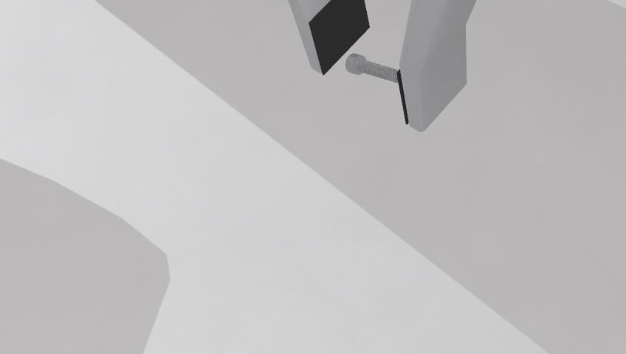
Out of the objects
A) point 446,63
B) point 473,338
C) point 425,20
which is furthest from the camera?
point 473,338

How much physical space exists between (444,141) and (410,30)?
0.157m

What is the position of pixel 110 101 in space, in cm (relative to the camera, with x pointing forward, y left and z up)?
(47.3, 8.1, 3.0)

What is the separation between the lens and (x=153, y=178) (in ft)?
1.475

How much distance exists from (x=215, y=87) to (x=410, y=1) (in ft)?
0.301

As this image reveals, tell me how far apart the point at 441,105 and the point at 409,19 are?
5.2 cm

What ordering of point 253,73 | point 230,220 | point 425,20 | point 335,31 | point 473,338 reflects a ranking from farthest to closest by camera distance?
point 253,73
point 230,220
point 473,338
point 335,31
point 425,20

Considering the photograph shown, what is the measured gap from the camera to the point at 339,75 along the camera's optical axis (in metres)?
0.475

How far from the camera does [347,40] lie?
14.23 inches

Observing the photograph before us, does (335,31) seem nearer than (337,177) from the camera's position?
Yes

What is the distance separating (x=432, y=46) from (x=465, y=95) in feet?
0.540

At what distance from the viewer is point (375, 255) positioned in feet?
1.397

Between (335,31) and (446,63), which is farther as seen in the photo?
(335,31)

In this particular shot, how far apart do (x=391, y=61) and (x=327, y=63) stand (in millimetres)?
123

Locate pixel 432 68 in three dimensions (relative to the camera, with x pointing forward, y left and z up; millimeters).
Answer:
(324, -33, 30)

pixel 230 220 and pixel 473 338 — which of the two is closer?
pixel 473 338

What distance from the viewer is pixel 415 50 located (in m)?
0.308

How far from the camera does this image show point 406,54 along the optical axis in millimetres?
313

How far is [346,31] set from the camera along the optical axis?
1.176ft

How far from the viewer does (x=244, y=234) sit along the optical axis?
433 millimetres

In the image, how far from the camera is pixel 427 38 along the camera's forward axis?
0.979 feet

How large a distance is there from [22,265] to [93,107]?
7.5 centimetres

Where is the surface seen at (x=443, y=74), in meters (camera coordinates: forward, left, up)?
(0.332, -0.037, 0.029)
